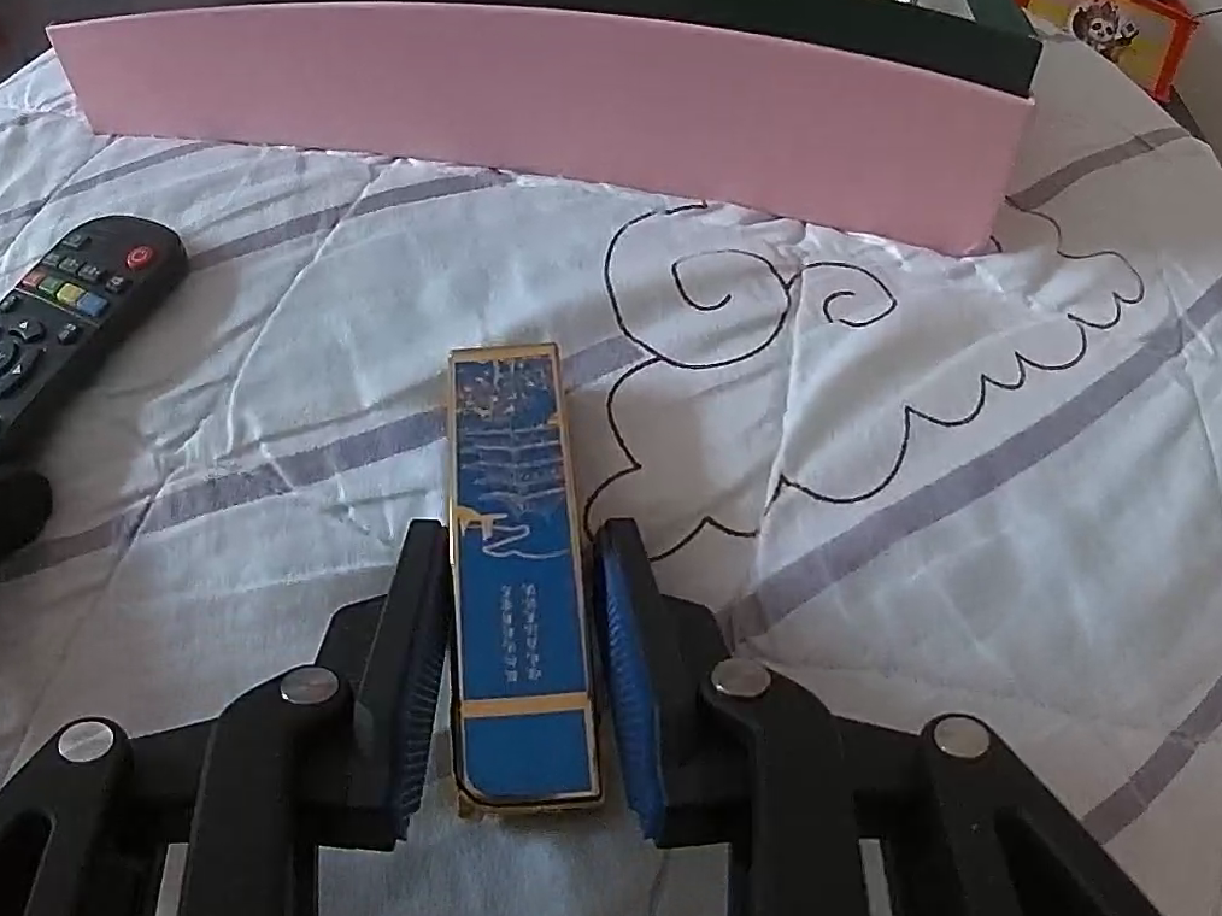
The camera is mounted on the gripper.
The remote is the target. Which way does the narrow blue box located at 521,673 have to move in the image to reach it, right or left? left
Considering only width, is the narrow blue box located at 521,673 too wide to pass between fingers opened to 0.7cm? Yes.
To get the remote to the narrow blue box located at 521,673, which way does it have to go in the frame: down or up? down
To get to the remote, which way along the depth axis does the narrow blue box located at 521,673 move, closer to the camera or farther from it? farther
